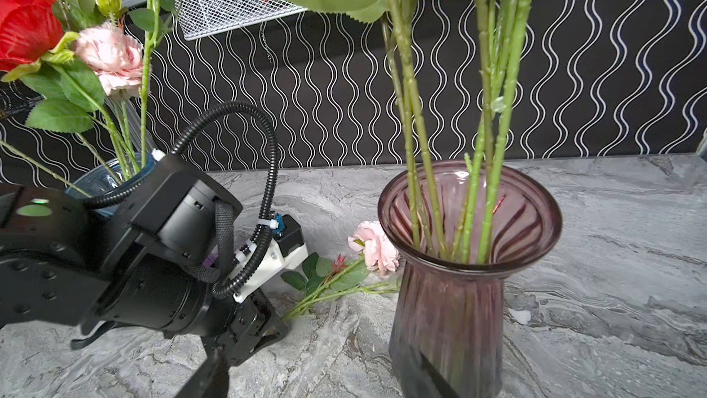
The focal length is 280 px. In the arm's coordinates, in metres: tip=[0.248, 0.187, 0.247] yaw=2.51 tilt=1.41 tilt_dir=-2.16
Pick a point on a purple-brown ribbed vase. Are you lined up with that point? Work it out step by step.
Purple-brown ribbed vase: pixel (465, 299)
Where the gripper would land if it went straight down: below the picture
Gap right in the picture ≈ 0.082 m
Gap up in the picture ≈ 0.061 m
Picture right, in the arm's axes = (cos(yaw), sin(yaw)) = (cos(2.51), sin(2.51)) = (-0.807, 0.590)
Picture up, in the arm's axes = (-sin(yaw), cos(yaw)) = (-0.590, -0.807)
Move = gap right × picture right + gap up × picture up = 0.082 × (-0.807, 0.590) + 0.061 × (-0.590, -0.807) = (-0.102, -0.001) m
Goal = tip + move = (0.248, 0.187) + (-0.102, -0.001) = (0.146, 0.186) m
Length of the move = √((-0.102)² + (-0.001)²) = 0.102 m
Lined up (within 0.02 m)? 0.102 ≥ 0.02, so no
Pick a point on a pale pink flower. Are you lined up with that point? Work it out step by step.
Pale pink flower: pixel (376, 249)
Where the gripper would land if it went straight down: below the picture
Gap right in the picture ≈ 0.046 m
Gap up in the picture ≈ 0.227 m
Picture right, in the arm's axes = (cos(yaw), sin(yaw)) = (cos(2.51), sin(2.51)) = (-0.807, 0.590)
Picture up, in the arm's axes = (-sin(yaw), cos(yaw)) = (-0.590, -0.807)
Move = gap right × picture right + gap up × picture up = 0.046 × (-0.807, 0.590) + 0.227 × (-0.590, -0.807) = (-0.171, -0.156) m
Goal = tip + move = (0.248, 0.187) + (-0.171, -0.156) = (0.077, 0.031) m
Length of the move = √((-0.171)² + (-0.156)²) = 0.231 m
Lined up (within 0.02 m)? 0.231 ≥ 0.02, so no
